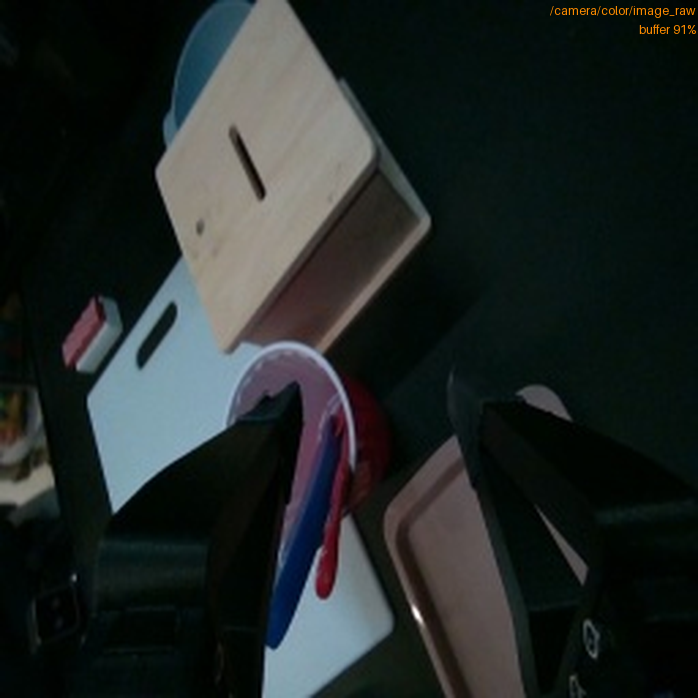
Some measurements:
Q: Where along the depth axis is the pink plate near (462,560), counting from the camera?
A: 12.0 inches
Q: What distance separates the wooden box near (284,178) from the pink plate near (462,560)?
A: 9.2 inches
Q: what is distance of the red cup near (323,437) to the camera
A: 11.9 inches
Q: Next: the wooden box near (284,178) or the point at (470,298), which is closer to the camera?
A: the wooden box near (284,178)
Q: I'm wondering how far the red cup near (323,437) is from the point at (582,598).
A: 9.2 inches
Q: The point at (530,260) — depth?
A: 12.0 inches
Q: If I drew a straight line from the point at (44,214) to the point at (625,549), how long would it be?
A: 29.6 inches
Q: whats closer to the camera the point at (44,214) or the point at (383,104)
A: the point at (383,104)
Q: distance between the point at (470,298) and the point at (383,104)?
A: 6.2 inches
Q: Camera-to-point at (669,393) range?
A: 10.2 inches
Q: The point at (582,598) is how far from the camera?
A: 3.0 inches
